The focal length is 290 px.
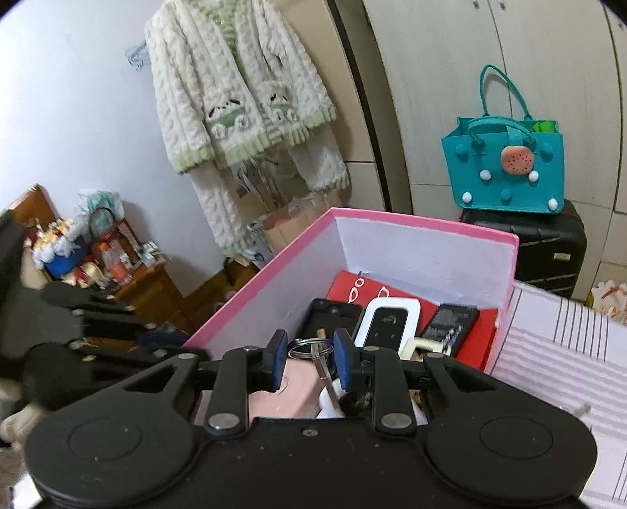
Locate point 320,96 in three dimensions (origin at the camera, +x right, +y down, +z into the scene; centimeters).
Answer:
(3.7, -58.6, 84.9)

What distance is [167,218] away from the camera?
131.8cm

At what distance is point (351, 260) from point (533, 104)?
27.08 inches

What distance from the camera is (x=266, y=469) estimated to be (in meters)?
0.044

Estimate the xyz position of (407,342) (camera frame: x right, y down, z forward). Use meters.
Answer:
(0.087, 0.062, 0.246)

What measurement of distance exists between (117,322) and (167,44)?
0.834 metres

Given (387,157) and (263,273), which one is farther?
(387,157)

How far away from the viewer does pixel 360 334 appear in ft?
0.962

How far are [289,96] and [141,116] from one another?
709 mm

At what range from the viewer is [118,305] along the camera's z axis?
207 mm

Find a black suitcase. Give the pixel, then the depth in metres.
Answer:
(537, 250), 0.544 metres

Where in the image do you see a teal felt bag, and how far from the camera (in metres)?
(505, 164), 0.498 metres

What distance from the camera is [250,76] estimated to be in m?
0.754

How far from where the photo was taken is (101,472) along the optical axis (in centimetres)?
3.4

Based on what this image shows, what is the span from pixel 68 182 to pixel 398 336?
4.447 feet

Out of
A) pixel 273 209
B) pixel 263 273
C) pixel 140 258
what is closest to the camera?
pixel 263 273

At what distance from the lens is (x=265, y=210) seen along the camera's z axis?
57.99 inches

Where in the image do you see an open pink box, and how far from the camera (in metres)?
(423, 223), 0.264 metres

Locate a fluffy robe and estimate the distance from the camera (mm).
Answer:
(243, 98), 750 mm

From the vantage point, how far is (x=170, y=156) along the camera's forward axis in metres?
0.731

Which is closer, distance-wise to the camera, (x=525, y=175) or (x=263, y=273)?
(x=263, y=273)

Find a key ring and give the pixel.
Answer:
(305, 345)
